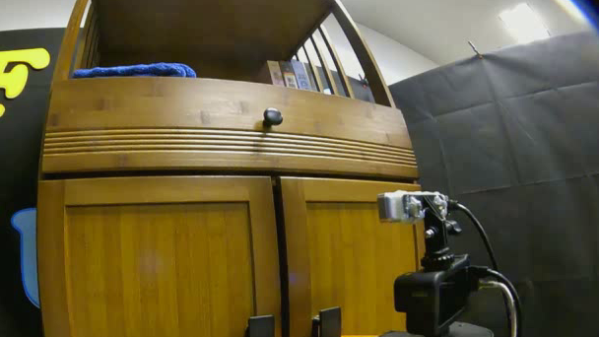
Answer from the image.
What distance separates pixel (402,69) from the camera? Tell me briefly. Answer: Measured from the camera, pixel (402,69) is 228 centimetres away.
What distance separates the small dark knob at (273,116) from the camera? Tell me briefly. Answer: Measured from the camera, the small dark knob at (273,116) is 42 centimetres away.
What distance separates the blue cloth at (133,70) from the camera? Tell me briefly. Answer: Measured from the camera, the blue cloth at (133,70) is 41 centimetres away.
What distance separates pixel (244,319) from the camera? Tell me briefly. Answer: Measured from the camera, pixel (244,319) is 33 centimetres away.
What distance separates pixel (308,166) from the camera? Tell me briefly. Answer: Measured from the camera, pixel (308,166) is 43 centimetres away.
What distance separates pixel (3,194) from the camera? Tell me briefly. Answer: Measured from the camera, pixel (3,194) is 52 centimetres away.
